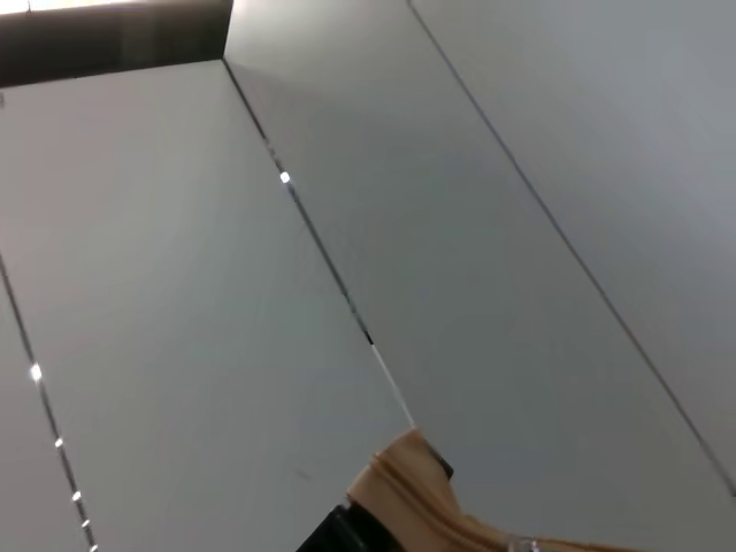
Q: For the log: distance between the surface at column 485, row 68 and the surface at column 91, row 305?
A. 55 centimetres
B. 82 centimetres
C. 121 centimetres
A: A. 55 centimetres
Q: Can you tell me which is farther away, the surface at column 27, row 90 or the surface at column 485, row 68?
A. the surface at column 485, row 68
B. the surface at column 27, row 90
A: B. the surface at column 27, row 90
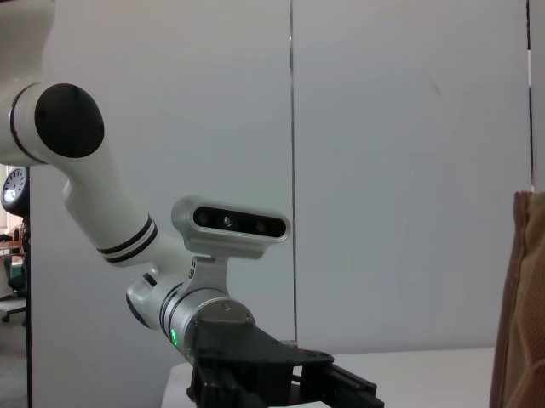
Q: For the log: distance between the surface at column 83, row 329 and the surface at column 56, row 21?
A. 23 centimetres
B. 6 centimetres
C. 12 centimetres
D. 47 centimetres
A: D. 47 centimetres
